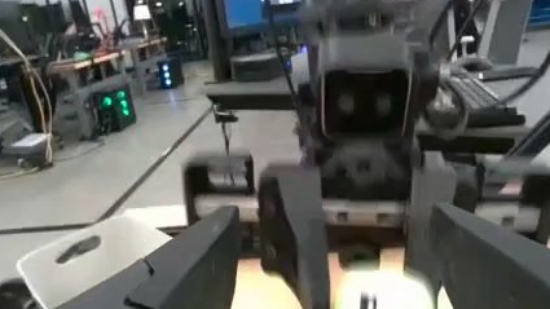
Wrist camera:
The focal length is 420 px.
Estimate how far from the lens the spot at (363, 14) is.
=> 25.6 cm
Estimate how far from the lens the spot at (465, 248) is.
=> 8.7 cm
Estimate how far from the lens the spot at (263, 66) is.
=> 102.2 cm
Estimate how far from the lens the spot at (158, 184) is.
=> 314.1 cm
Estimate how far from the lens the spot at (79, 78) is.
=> 457.5 cm
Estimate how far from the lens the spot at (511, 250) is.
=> 7.5 cm
